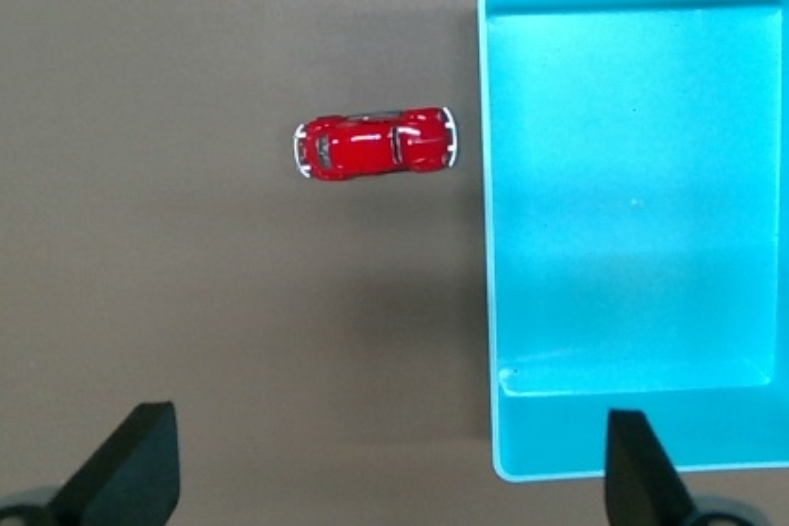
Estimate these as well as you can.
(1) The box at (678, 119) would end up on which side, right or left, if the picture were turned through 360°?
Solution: Right
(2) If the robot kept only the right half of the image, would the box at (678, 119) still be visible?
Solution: Yes
